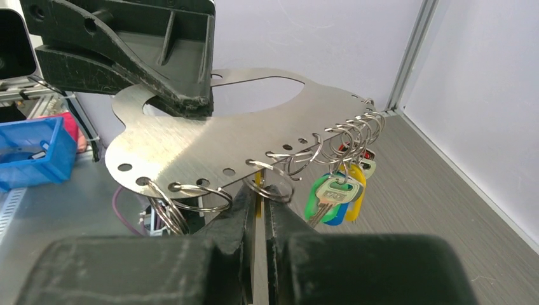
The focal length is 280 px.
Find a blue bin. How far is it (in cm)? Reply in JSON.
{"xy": [38, 145], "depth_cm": 79.1}
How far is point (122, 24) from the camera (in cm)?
15.8
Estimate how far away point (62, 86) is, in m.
0.17
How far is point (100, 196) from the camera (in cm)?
72.4
